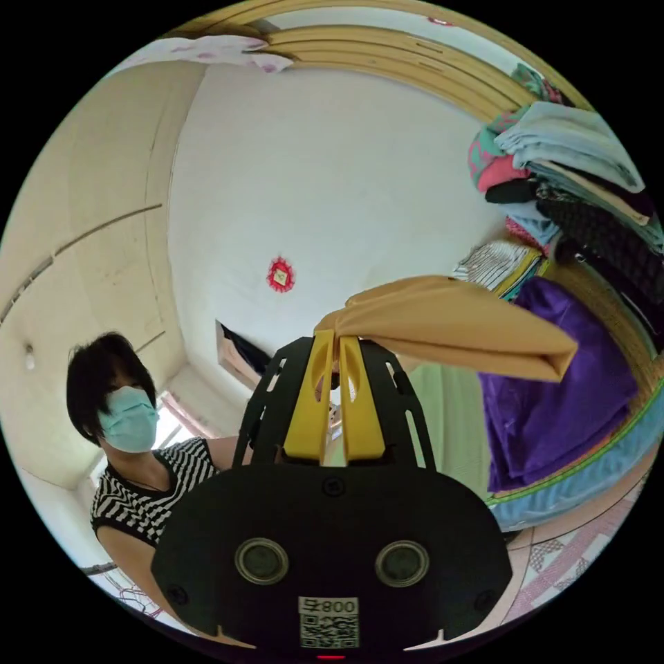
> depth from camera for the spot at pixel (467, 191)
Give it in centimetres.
Around 60.9 centimetres.
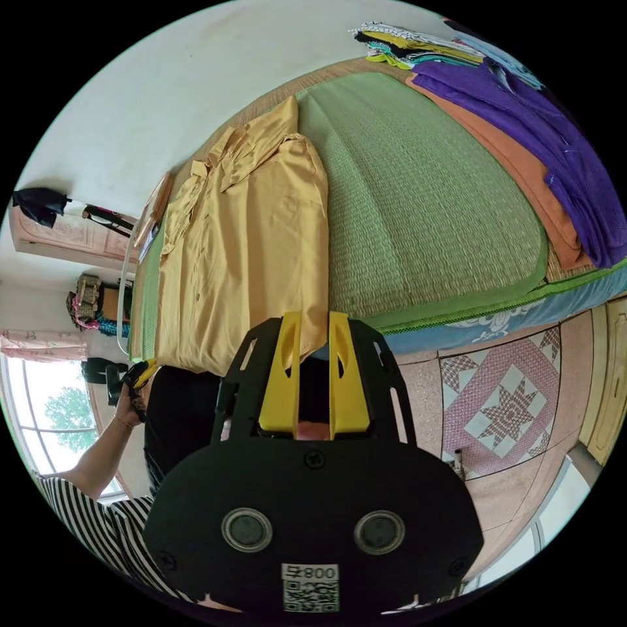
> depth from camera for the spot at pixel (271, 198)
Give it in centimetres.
Around 30.2 centimetres.
